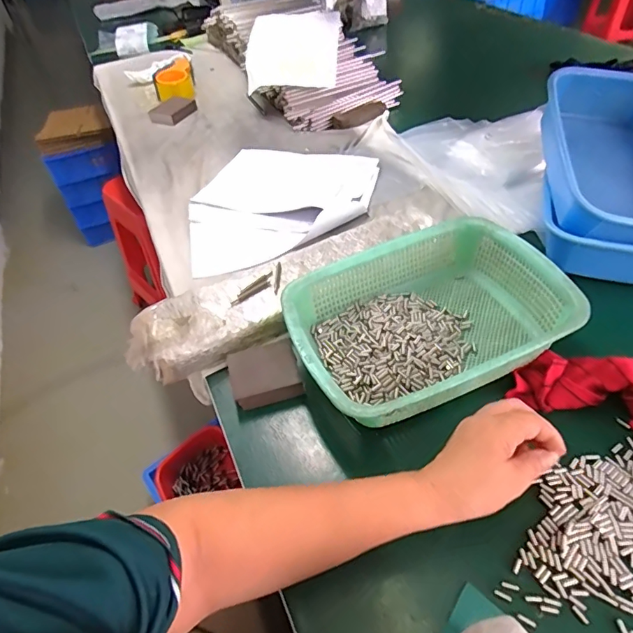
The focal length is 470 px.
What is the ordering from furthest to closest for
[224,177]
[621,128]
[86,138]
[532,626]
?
[86,138]
[224,177]
[621,128]
[532,626]

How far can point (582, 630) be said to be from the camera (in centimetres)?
36.3

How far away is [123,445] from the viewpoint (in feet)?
6.736

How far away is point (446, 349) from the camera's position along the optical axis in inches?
21.59

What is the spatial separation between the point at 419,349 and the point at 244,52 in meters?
0.940

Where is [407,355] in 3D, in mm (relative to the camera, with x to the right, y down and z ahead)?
(103, 44, 530)

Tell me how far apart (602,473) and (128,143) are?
3.456ft

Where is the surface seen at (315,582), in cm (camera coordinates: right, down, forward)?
(-0.1, 22.6, 39.7)

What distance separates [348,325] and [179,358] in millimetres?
208

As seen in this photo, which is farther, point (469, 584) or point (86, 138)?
point (86, 138)

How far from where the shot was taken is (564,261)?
2.062 ft

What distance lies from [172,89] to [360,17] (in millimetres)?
642

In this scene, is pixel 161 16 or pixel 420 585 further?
pixel 161 16

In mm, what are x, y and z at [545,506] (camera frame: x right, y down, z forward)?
(209, 174, 428)

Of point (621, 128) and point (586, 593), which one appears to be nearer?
point (586, 593)

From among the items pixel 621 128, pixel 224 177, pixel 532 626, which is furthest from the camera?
pixel 224 177

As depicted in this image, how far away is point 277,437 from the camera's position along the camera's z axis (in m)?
0.506

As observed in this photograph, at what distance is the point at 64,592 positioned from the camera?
232 millimetres

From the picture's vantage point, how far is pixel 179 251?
74.6 centimetres

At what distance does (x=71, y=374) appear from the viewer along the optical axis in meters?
1.963

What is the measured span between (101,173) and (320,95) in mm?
1138

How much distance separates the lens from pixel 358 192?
2.708ft

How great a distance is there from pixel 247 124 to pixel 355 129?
0.255 metres
